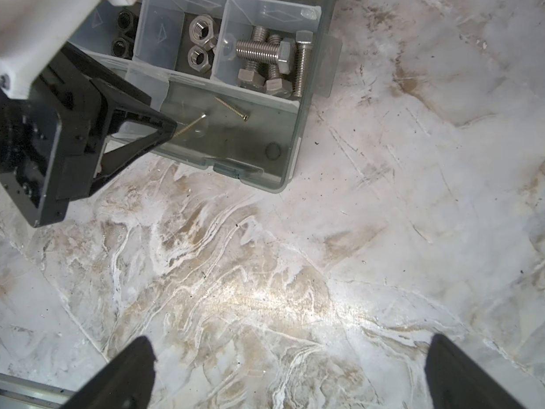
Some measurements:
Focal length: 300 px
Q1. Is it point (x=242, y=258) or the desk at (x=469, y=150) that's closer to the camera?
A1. The desk at (x=469, y=150).

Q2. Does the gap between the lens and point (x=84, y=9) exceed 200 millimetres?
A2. No.

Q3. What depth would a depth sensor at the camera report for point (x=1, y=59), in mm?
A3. 129 millimetres.

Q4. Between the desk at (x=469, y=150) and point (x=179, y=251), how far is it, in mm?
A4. 287 millimetres.

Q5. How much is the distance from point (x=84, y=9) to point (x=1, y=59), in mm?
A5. 39 millimetres.

